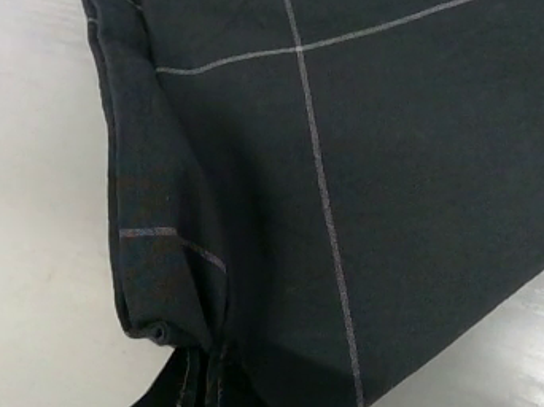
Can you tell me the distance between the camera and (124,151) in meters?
0.18

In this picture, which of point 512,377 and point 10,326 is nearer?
point 512,377

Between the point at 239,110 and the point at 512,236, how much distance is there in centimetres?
8.2

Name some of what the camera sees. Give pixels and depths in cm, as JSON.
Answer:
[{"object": "cloth", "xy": [420, 93], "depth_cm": 17.1}]

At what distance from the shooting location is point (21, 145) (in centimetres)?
22.2

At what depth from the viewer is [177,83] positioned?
19.0 cm

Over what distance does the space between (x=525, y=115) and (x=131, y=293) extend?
0.350ft

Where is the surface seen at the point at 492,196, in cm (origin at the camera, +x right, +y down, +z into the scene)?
(5.6, -0.1, 16.6)

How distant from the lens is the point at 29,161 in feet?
0.72

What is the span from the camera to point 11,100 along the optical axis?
0.727ft

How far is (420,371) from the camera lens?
0.601 feet

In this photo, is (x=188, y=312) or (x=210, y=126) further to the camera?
(x=210, y=126)

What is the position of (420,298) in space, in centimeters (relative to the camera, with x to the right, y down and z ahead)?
(4.0, 2.6, 17.0)

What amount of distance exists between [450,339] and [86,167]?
0.13 meters

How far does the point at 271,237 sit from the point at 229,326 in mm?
32

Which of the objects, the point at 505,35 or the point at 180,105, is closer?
the point at 505,35

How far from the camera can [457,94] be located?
0.552 feet

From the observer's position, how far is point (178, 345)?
0.14 meters
